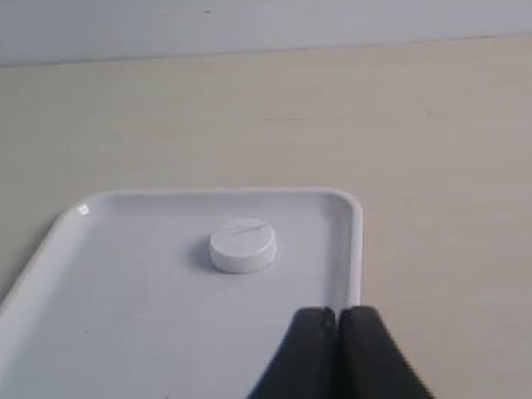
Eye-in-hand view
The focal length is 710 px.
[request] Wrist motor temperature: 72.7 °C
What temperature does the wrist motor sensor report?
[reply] The wrist motor sensor reports 72.7 °C.
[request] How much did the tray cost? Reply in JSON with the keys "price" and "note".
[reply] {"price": null, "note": "The price can't be told from the photo."}
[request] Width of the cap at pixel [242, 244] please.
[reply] It's about 0.039 m across.
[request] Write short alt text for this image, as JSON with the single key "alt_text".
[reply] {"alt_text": "A small round white object in a pale tray on a light tabletop, with a dark gripper at the bottom edge."}
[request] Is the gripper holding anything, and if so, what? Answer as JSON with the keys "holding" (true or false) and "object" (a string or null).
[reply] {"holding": false, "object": null}
